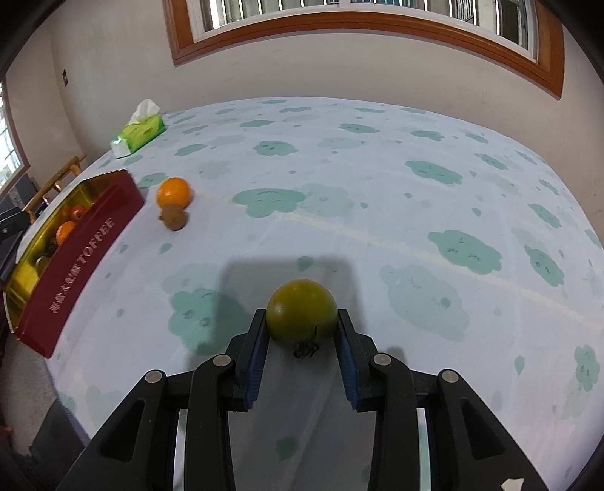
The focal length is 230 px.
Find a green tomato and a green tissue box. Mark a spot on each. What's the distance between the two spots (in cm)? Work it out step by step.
Green tomato: pixel (301, 310), depth ≈ 9.9 cm
Green tissue box: pixel (138, 130), depth ≈ 39.2 cm
Difference in the image plane ≈ 50.8 cm
Depth difference = 39.2 - 9.9 = 29.3 cm
Total distance = sqrt(difference in the image plane^2 + depth difference^2) = sqrt(50.8^2 + 29.3^2) = 58.6 cm
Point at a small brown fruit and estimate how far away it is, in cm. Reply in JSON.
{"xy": [174, 219], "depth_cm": 18.2}
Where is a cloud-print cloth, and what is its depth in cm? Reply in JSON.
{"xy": [378, 189], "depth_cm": 20.7}
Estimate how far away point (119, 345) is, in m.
0.12
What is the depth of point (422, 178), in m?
0.22
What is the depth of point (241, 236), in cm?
18.0
